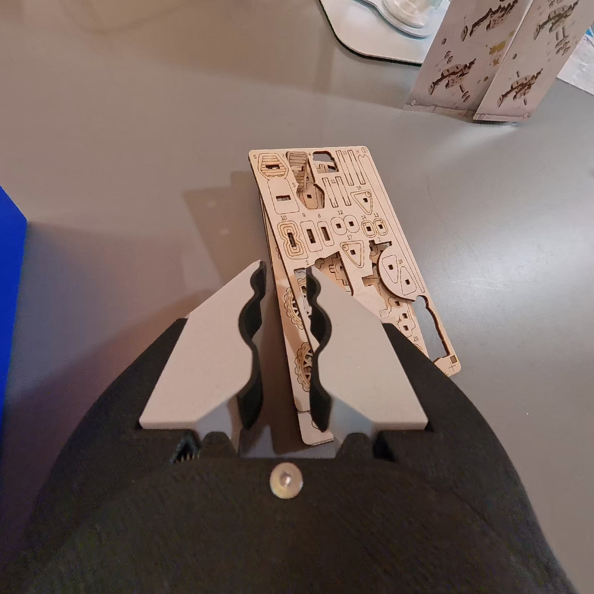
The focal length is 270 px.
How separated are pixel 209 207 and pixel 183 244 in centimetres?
3.2

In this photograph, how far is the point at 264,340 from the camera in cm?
15.7

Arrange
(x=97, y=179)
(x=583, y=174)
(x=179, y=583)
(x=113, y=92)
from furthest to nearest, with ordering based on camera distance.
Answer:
(x=583, y=174) > (x=113, y=92) > (x=97, y=179) > (x=179, y=583)

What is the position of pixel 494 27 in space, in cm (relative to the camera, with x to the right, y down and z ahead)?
(17.2, -23.6, 24.1)

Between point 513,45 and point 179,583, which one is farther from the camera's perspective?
point 513,45

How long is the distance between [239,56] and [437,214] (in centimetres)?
21.9

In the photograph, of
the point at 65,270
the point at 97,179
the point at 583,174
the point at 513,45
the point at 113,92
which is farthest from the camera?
the point at 583,174

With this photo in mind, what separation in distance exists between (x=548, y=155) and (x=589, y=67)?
325 millimetres

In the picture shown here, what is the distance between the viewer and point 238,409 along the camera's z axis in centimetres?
6.9

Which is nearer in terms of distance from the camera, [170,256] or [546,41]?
[170,256]

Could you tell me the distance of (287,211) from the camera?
16.3 cm

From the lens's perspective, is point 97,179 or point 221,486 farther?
point 97,179

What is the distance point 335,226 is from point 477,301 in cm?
13.4

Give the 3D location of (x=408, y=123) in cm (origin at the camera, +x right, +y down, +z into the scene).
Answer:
(10.9, -17.2, 27.0)

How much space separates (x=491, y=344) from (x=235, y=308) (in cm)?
19.9

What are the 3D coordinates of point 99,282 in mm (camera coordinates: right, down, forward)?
(-105, -8, 142)

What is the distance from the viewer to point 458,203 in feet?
0.82

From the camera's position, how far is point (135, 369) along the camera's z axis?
75 millimetres

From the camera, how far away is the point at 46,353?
0.12 metres

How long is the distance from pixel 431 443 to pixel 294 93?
276 millimetres

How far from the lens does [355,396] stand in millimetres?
70

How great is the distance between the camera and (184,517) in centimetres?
4.5

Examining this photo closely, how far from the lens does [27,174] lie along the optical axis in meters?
0.15
